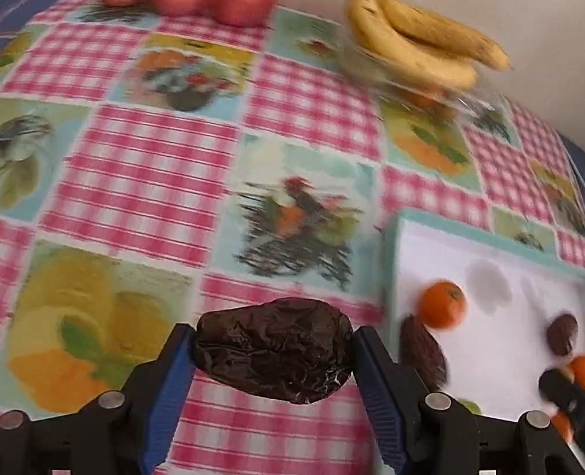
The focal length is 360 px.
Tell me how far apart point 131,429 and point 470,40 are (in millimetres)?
429

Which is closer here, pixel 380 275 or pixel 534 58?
pixel 380 275

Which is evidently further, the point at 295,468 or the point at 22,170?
the point at 22,170

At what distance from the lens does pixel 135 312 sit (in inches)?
7.79

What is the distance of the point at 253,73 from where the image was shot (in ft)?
1.03

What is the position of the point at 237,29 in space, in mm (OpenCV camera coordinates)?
(-60, -240, 357)

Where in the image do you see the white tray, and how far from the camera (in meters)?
[519, 288], 0.290 meters

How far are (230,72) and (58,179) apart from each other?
0.18 m

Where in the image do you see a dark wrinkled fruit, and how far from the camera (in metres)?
(273, 358), 0.111 metres

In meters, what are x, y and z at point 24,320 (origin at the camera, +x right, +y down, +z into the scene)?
(-0.167, 0.052, 0.172)

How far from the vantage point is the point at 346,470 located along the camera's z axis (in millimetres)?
187

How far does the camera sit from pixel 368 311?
0.24 m

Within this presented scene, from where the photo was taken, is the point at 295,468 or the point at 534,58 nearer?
the point at 295,468

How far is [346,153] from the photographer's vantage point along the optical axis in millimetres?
294

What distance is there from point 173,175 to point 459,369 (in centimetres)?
25.8

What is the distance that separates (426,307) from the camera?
9.09 inches

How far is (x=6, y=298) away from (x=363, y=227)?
0.26 m

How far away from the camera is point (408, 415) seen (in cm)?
7.0

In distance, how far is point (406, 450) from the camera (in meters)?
0.06
